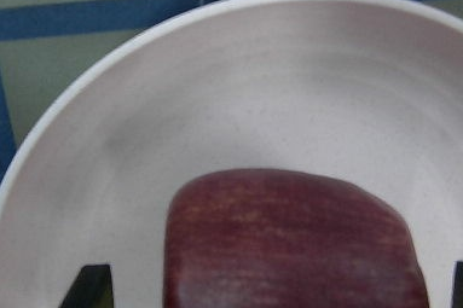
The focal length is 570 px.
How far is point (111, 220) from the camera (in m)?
0.188
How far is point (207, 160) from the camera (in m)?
0.186
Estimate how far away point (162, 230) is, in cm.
19.2
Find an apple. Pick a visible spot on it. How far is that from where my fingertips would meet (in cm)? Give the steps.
Where the fingertips would meet: at (281, 278), depth ~ 15.9 cm
Apple: at (296, 307), depth ~ 12.2 cm
Forward = object depth - fingertip depth = 12.2 - 15.9 = -3.7 cm
Right of the fingertips ~ 0.1 cm
Down from the fingertips ~ -0.3 cm
Distance = sqrt(forward**2 + right**2 + down**2) = sqrt((-3.7)**2 + 0.1**2 + (-0.3)**2) = 3.7 cm
